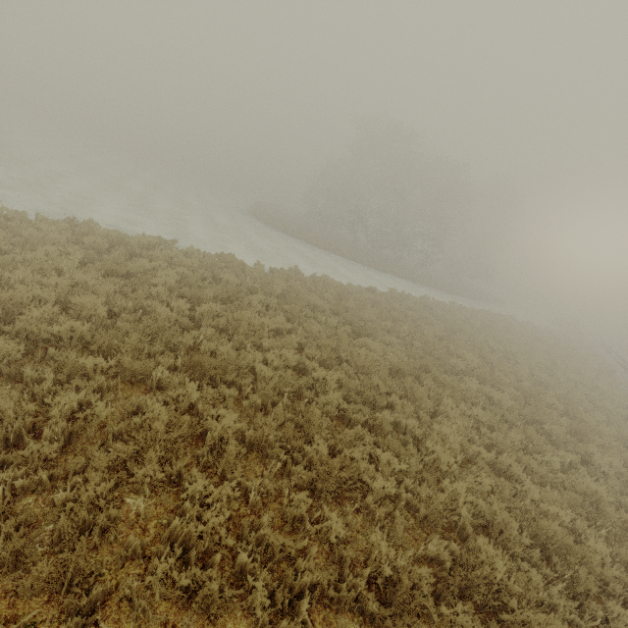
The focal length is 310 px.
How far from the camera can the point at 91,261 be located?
9.18 meters

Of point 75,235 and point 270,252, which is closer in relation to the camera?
point 75,235

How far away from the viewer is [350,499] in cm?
511

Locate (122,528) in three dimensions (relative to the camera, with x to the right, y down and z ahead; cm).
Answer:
(-216, 241, 354)

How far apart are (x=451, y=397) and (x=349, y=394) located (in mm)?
3332

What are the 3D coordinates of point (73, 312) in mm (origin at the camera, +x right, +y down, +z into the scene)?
(-4774, -29, 6223)

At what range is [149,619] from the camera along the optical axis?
298 cm

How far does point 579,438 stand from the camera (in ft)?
32.6

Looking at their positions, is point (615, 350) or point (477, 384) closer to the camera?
point (477, 384)

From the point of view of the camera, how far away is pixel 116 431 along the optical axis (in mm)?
4457

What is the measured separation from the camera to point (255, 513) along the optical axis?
14.2ft

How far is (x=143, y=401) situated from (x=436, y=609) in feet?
16.3

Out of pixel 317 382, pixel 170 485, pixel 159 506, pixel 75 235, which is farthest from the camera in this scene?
pixel 75 235

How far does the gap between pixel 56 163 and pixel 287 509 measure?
29528 millimetres

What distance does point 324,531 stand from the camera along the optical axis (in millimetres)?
4289

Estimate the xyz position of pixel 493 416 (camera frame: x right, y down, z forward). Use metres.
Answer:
(5.06, 2.90, 8.87)

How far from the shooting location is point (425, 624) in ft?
12.6

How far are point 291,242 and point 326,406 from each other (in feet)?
79.5

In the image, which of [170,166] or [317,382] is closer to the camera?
[317,382]

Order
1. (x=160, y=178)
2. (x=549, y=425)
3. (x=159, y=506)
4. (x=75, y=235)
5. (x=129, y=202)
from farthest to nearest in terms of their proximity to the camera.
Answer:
(x=160, y=178), (x=129, y=202), (x=75, y=235), (x=549, y=425), (x=159, y=506)

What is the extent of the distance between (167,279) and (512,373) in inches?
582

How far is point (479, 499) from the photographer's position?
5.77 meters
